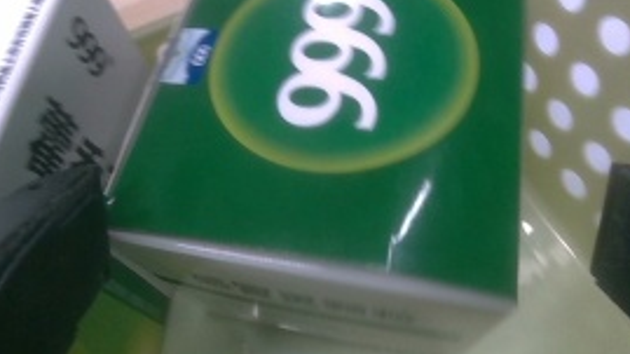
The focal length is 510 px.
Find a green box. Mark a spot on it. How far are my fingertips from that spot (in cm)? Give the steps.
Where the fingertips would meet: pixel (343, 184), depth ≈ 11.4 cm
Green box: pixel (315, 191), depth ≈ 9.0 cm
Ahead = object depth - fingertip depth = 9.0 - 11.4 = -2.4 cm
Right of the fingertips ≈ -0.7 cm
Down from the fingertips ≈ 0.0 cm
Distance = √(ahead² + right² + down²) = √((-2.4)² + (-0.7)² + 0.0²) = 2.5 cm
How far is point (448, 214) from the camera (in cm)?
8.6
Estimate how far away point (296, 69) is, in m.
0.102
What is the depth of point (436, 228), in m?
0.085
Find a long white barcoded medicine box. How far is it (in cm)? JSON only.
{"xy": [15, 83], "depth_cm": 8.8}
